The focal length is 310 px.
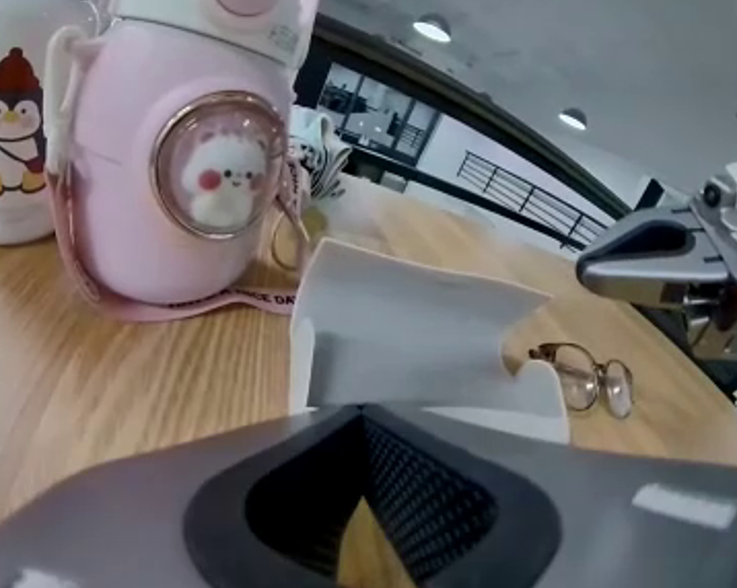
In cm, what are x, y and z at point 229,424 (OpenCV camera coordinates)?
(-5.5, 5.4, 11.5)

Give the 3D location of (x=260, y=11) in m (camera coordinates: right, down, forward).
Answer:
(-0.037, -0.095, 0.075)

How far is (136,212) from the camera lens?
9.4cm

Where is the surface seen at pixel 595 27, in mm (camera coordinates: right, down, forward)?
(3059, -3354, 2622)

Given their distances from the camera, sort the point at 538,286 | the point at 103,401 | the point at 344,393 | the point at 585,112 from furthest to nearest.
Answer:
1. the point at 585,112
2. the point at 538,286
3. the point at 344,393
4. the point at 103,401

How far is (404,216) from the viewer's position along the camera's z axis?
1.455 ft

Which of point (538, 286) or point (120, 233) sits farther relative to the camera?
point (538, 286)

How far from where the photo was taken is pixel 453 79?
60.0 centimetres

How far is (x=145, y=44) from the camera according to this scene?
0.068 m

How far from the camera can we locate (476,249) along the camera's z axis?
0.456 meters

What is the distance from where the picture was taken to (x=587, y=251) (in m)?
0.206

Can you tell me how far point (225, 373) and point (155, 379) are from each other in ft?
0.100

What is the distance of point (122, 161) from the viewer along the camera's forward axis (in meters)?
0.083

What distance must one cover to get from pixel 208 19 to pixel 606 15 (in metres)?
4.994

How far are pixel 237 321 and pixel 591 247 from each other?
0.812 ft

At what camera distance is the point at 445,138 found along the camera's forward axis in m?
5.155

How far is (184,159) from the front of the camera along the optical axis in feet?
0.286

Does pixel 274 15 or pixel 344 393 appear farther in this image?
pixel 344 393

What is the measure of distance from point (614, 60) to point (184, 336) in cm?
559.5

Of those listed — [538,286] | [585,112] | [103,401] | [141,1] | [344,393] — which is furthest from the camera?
[585,112]

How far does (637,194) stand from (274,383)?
6.847 meters

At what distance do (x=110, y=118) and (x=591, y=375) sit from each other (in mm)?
379
